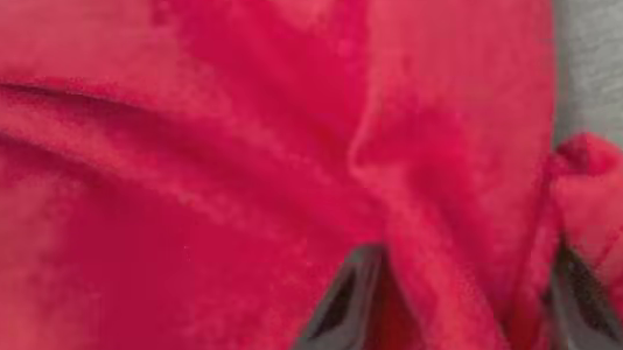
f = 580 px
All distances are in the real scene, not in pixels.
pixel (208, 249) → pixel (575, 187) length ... 71 millimeters
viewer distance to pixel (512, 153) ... 93 millimeters
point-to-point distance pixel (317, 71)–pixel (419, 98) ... 28 millimeters
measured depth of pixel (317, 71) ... 118 millimeters
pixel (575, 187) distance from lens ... 86 millimeters
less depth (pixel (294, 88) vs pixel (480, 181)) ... pixel (480, 181)
